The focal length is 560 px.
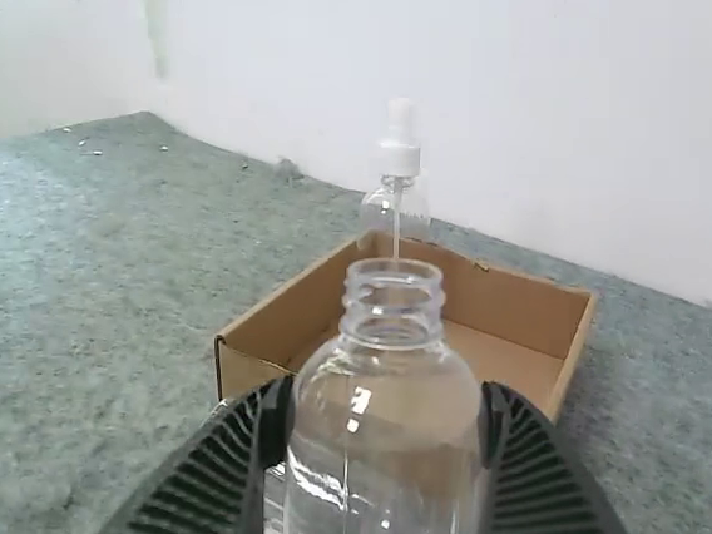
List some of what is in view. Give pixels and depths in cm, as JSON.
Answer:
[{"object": "bottle", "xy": [386, 391], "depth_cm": 11.2}]

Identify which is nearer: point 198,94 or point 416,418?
point 416,418

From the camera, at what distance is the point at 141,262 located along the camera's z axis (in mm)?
426

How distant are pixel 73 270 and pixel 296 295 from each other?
0.636ft

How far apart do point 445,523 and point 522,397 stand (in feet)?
0.099

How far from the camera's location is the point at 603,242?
448 millimetres

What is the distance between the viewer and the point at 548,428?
105mm

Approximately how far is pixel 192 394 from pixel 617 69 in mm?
356

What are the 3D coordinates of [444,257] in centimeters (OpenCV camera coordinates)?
(5.7, -0.6, 36.2)

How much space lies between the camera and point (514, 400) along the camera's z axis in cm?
11.5

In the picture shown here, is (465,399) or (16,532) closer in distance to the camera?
(465,399)

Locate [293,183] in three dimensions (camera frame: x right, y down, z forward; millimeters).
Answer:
(-63, -84, 576)

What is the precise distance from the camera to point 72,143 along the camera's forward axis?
63.5 cm

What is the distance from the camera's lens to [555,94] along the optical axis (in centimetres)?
42.8

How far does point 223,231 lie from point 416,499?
39.3cm

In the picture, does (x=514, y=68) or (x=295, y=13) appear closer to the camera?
(x=514, y=68)

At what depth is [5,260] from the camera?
16.45 inches

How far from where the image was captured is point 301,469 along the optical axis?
11.7cm
